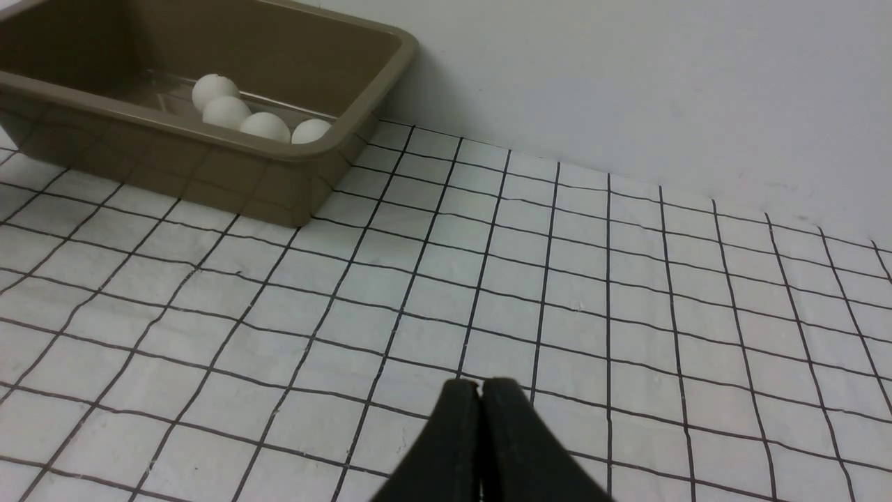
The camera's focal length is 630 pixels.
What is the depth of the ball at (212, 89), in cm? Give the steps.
Actual size: about 3.7 cm
Opposite edges: (192, 99), (232, 81)
Size in pixels = sqrt((232 - 192)^2 + (99 - 81)^2) = 44 px
Depth = focal length * actual size / size in pixels = 630 * 3.7 / 44 = 53.0 cm
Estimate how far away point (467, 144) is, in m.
0.605
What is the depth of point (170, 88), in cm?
60.1
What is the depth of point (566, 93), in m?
0.557
